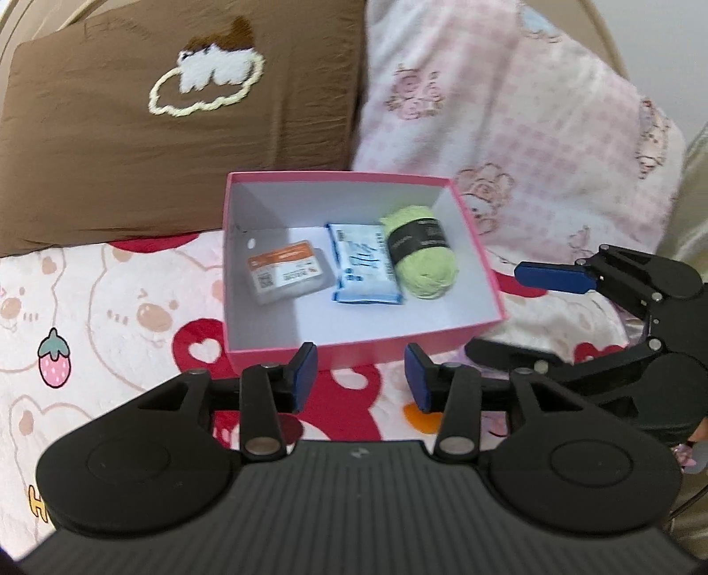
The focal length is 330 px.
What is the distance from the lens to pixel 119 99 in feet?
0.971

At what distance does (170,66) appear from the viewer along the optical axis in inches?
11.77

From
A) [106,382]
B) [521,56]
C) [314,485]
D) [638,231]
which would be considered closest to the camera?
[314,485]

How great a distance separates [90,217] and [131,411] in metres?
0.425

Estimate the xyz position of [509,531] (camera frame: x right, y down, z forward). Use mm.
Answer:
(24, 42, 37)

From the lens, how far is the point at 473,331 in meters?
0.337

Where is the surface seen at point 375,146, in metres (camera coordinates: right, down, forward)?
(0.025, -0.170, 0.420)

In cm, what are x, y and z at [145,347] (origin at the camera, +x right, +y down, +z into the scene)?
(-24.9, 8.8, 32.4)

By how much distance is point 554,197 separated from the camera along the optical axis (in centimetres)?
44.0

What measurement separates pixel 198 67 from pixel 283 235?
0.254 m

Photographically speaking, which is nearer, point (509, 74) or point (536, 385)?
point (536, 385)

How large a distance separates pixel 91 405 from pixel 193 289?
0.659 feet

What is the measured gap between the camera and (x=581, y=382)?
0.112m

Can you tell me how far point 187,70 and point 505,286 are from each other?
54.2 cm

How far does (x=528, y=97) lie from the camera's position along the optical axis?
349 mm

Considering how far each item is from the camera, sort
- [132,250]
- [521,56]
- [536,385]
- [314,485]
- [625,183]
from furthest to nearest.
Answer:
[625,183], [132,250], [521,56], [536,385], [314,485]

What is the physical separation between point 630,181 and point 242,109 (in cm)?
59.6

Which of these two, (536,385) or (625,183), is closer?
(536,385)

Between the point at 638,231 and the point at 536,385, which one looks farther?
the point at 638,231

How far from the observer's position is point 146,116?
31.1 centimetres

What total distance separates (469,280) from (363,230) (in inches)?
6.25

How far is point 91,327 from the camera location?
0.312 m

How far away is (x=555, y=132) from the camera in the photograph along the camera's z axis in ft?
1.227
